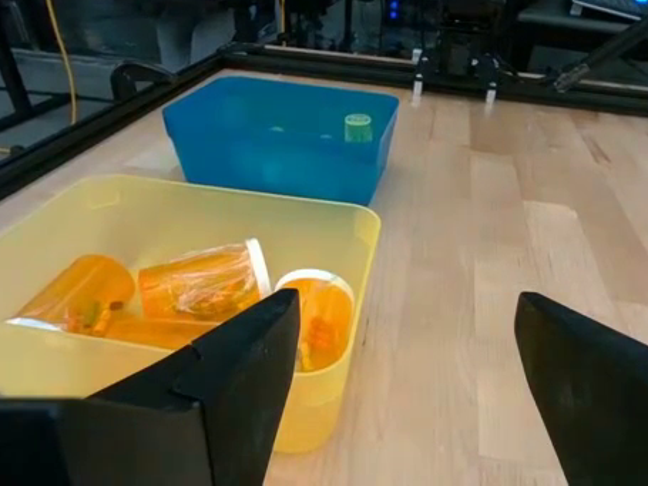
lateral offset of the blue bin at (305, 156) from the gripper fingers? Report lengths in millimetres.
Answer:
It comes to 62 millimetres to the left.
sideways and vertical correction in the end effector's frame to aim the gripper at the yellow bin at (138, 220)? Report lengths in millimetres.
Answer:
To center the yellow bin at (138, 220) on the tool axis, the gripper moves 165 millimetres to the left and 41 millimetres down.
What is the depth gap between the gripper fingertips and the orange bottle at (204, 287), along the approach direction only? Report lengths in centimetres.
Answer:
The orange bottle at (204, 287) is 13.1 centimetres ahead.
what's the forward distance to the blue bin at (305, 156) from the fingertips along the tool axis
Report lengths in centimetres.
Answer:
27.5 centimetres from the fingertips.
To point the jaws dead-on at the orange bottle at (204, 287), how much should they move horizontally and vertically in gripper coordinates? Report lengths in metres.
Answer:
Shift 0.101 metres to the left and 0.059 metres down.
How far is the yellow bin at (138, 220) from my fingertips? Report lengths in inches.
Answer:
Approximately 10.2 inches.
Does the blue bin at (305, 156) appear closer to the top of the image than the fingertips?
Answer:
Yes.
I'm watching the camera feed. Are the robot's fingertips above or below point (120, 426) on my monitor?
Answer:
The robot's fingertips appear above point (120, 426) in the image.
